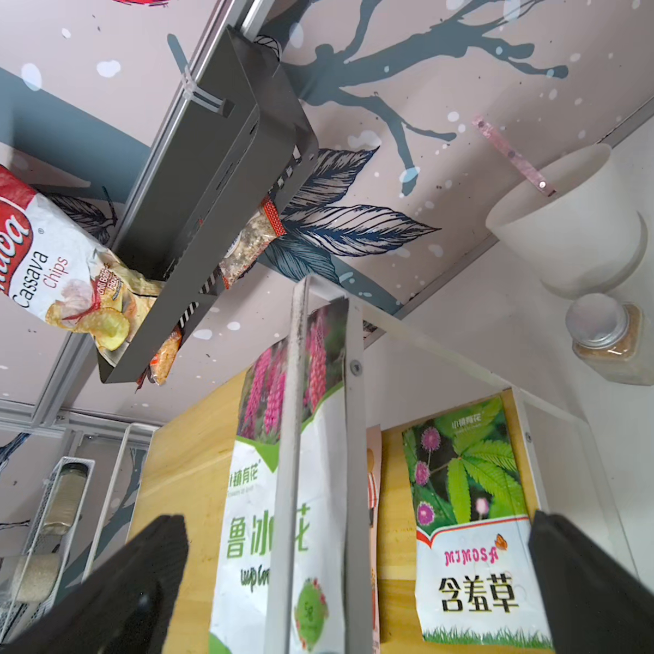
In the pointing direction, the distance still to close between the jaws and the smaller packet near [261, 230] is 27.1 cm.
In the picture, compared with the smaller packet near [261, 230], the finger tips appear lower.
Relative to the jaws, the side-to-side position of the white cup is 19.6 cm to the right.
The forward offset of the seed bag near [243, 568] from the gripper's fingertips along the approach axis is 4.2 cm.
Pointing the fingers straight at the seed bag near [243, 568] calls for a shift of 5.4 cm to the left and 8.3 cm down.
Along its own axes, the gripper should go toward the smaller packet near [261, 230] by 8.9 cm to the left and 1.0 cm up.
